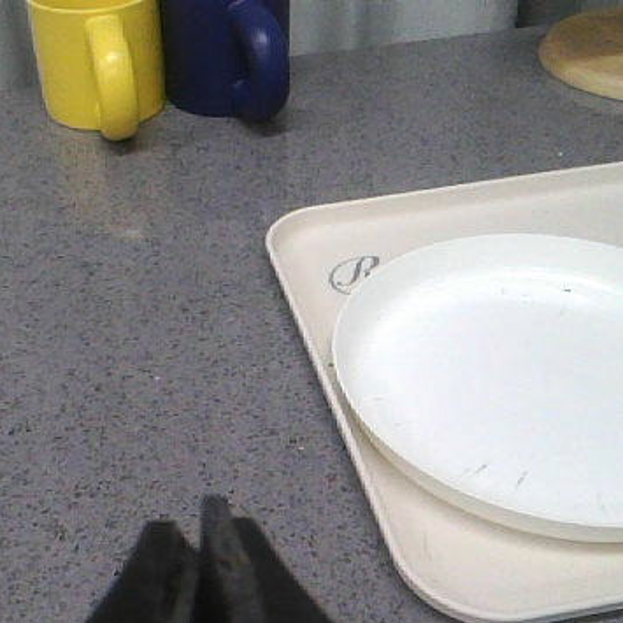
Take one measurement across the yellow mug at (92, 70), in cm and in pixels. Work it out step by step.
True span ≈ 8.2 cm
Edges: (39, 70), (162, 70)
Apparent span = 162 - 39 = 123 px
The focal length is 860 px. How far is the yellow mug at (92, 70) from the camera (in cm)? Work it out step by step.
Depth = focal length * true span / apparent span = 860 * 8.2 / 123 = 57.3 cm
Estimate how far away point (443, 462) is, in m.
0.347
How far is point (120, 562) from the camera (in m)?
0.324
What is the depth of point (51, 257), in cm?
47.9
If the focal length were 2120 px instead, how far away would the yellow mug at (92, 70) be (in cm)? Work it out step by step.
Depth = focal length * true span / apparent span = 2120 * 8.2 / 123 = 141.3 cm
